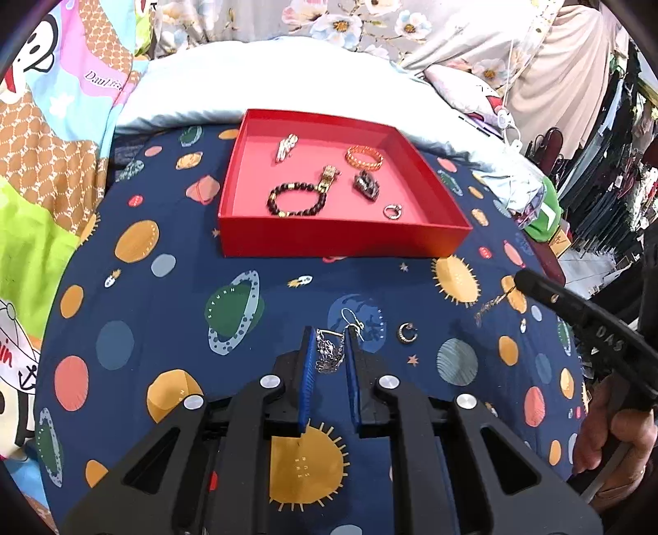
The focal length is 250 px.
Seen from the camera, the pale blue pillow at pixel <247, 82> lies at a depth of forty-one centimetres.
Between the navy planet-print sheet at pixel <173, 329> and the silver dangling earring at pixel <329, 352>, the object deeper in the scene is the navy planet-print sheet.
Between the spot at <529, 333> and the spot at <360, 369>, the nearer to the camera turns out to be the spot at <360, 369>.
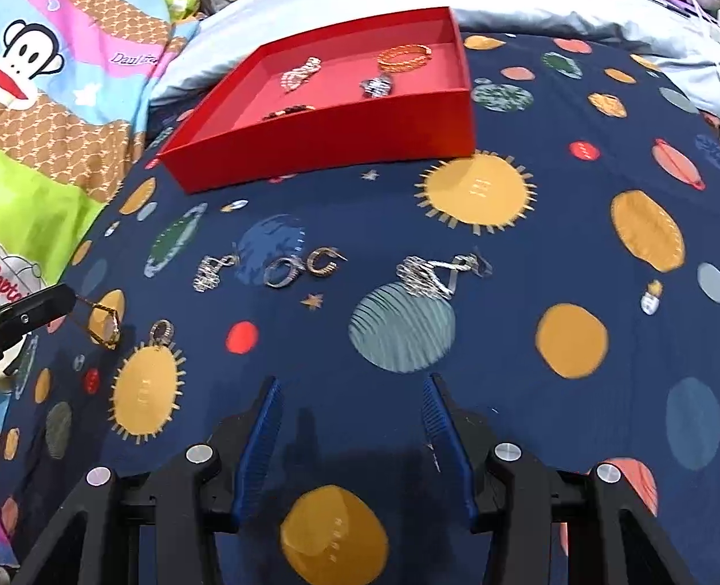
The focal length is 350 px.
Seen from the camera, the watch at pixel <102, 323> lies at a depth of twenty-three centimetres.
Between the spot at <187, 96> and the spot at <432, 282>, the object deeper in the scene is the spot at <187, 96>.
Between the spot at <557, 168> and the spot at <528, 347>, the nearer to the camera turns out to be the spot at <528, 347>.
